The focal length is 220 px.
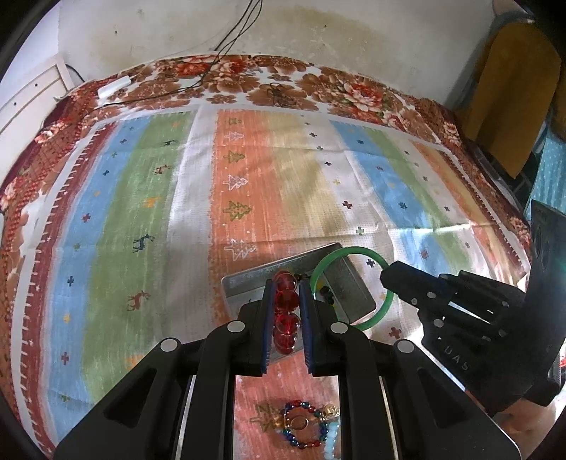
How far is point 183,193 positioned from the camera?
32.4cm

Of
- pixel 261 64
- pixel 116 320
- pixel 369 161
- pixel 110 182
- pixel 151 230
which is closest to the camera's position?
pixel 116 320

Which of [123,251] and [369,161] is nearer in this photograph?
[123,251]

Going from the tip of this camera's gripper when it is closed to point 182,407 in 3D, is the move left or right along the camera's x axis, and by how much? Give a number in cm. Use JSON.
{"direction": "left", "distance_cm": 3.6}

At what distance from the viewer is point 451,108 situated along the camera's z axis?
892 mm

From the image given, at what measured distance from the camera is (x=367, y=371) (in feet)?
0.17

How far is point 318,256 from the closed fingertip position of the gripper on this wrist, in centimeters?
12.8

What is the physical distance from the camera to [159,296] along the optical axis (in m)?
0.23

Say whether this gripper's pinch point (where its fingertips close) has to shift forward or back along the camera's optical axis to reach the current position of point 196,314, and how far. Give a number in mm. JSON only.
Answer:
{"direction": "forward", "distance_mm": 98}

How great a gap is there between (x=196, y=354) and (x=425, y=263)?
0.41 m

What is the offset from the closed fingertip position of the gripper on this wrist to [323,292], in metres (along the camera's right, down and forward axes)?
(0.048, 0.043, 0.147)

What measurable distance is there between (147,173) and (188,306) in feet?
0.86

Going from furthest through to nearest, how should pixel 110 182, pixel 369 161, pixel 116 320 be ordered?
pixel 369 161 → pixel 110 182 → pixel 116 320

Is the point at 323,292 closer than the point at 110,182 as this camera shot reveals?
Yes

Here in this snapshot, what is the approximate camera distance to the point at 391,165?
0.51m

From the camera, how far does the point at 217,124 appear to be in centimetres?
45.1

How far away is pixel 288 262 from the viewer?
235mm

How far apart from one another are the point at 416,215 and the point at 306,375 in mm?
380

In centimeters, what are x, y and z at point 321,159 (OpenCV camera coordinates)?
(7.4, -16.0, 44.4)

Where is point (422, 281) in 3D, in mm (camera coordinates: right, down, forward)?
(99, 34, 134)

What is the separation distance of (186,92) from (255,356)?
29.24 inches

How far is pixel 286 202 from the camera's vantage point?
0.35 meters

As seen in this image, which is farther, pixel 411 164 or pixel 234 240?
pixel 411 164

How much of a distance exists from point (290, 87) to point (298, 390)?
2.698 ft

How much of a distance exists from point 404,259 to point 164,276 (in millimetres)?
371

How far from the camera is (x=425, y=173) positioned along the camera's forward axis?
545mm

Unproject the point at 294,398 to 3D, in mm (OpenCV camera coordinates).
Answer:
(9, 186, 195)
